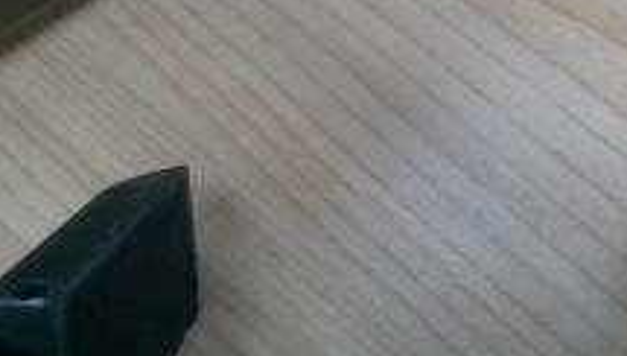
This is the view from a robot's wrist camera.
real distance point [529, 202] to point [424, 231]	0.019 metres
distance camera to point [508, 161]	0.110 metres
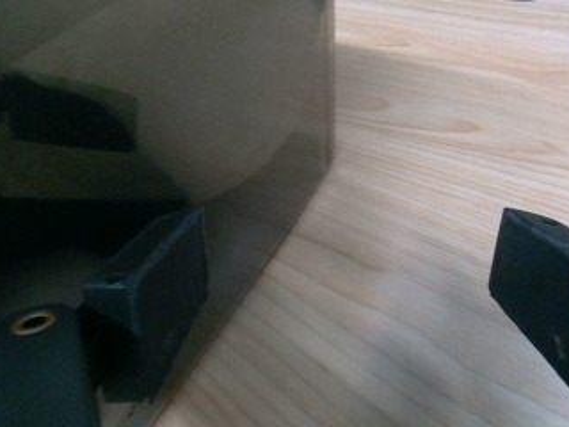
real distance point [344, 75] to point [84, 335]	0.213 metres
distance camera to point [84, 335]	0.066 metres
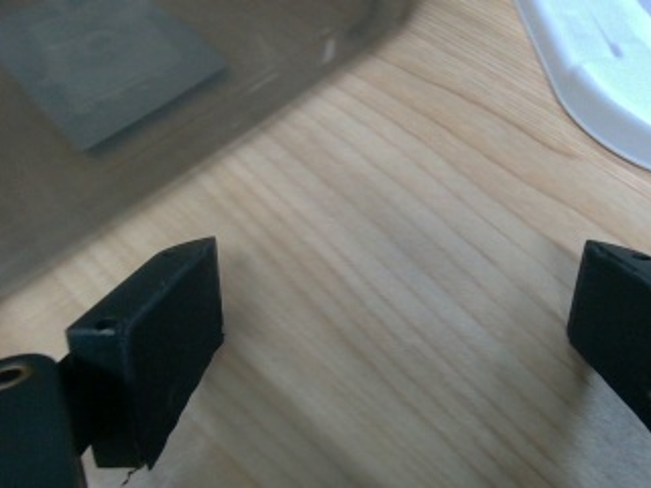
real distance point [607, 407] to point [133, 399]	0.092 metres
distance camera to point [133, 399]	0.062 metres
